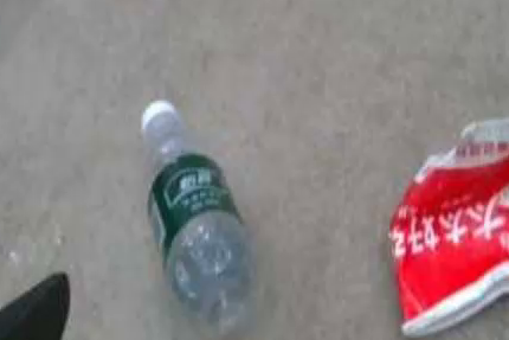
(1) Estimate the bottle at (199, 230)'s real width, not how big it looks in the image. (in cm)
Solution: 5.5 cm
